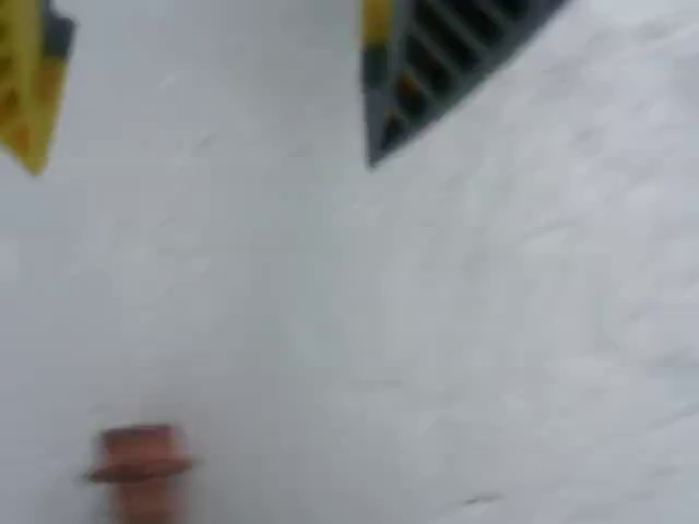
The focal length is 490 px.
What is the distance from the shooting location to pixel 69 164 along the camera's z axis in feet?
0.767

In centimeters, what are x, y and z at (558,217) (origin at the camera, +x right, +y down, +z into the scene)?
(9.7, -2.0, 22.8)

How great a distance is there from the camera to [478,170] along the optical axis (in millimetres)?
229

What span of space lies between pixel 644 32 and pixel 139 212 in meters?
0.247

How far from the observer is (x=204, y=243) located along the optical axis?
0.233 m

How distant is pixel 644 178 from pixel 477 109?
8.2cm

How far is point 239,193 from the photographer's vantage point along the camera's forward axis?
0.761 feet

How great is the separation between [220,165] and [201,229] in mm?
32

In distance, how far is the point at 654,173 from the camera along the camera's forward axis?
0.226m

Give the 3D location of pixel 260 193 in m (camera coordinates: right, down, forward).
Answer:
(-0.042, -0.032, 0.232)

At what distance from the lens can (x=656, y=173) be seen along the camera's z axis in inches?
8.90

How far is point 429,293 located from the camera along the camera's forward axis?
232mm

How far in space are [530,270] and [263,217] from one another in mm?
127

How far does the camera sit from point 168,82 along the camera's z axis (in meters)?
0.231
